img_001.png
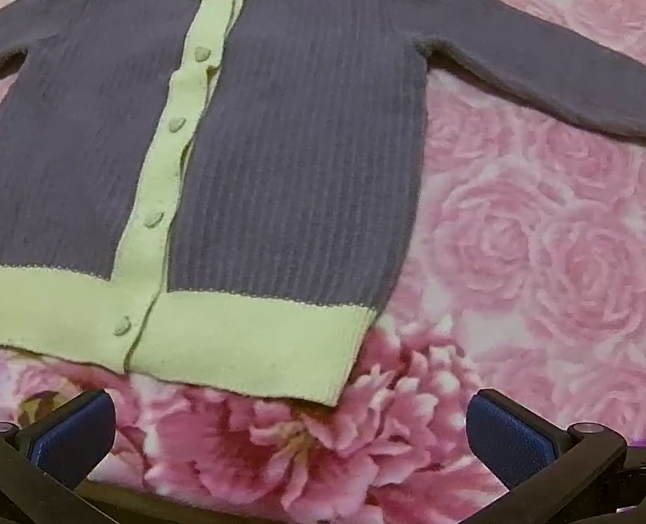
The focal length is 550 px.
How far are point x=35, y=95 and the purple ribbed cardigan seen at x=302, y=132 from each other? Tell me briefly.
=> I get 310 millimeters.
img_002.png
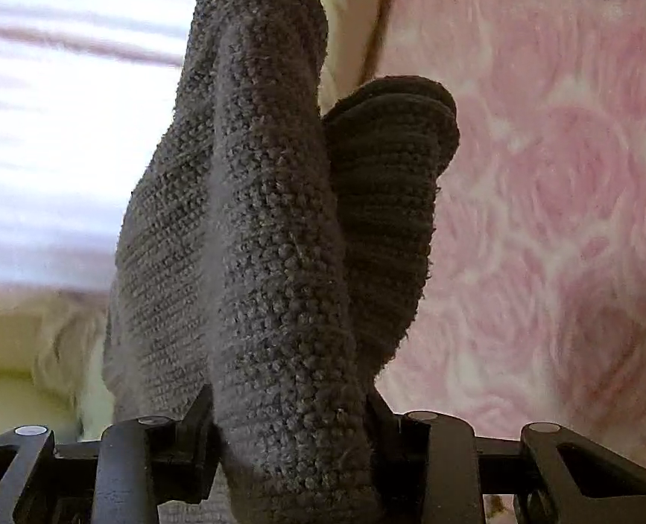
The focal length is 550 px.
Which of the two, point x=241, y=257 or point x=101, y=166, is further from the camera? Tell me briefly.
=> Point x=101, y=166 is further.
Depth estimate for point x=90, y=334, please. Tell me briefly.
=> I'd estimate 2029 millimeters.
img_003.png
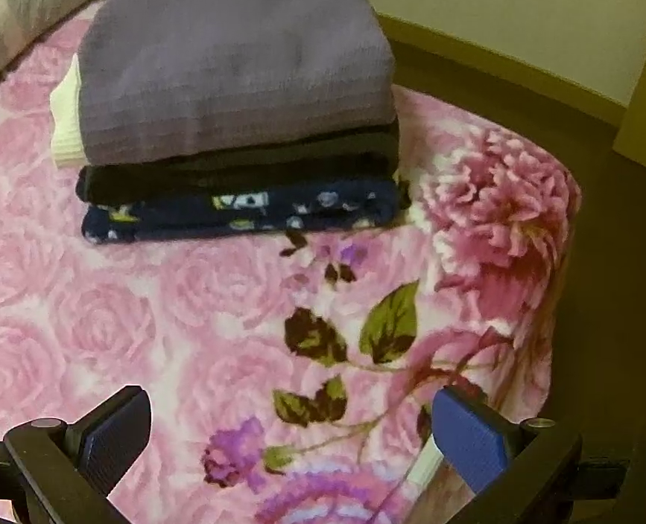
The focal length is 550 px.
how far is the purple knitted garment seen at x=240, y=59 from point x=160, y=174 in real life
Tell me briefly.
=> Best guess: 131 millimeters.
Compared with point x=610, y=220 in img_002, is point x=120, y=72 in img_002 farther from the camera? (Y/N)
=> Y
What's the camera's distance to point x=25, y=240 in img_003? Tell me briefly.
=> 566 millimeters.
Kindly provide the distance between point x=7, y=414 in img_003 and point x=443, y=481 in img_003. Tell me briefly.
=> Roughly 399 millimeters.
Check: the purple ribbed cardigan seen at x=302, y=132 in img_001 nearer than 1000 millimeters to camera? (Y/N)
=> Y
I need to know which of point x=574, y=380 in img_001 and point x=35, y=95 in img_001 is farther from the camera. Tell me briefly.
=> The more distant is point x=35, y=95 in img_001.
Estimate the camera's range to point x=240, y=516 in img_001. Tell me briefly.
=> Approximately 371 millimeters.
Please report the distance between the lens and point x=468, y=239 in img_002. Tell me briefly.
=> Looks like 541 millimeters.
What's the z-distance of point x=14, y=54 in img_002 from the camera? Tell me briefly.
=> The depth is 1555 millimeters.
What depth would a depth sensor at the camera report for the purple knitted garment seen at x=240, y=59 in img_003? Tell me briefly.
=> 413 millimeters, roughly.
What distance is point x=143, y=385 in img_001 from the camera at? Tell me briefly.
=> 411 millimeters from the camera.
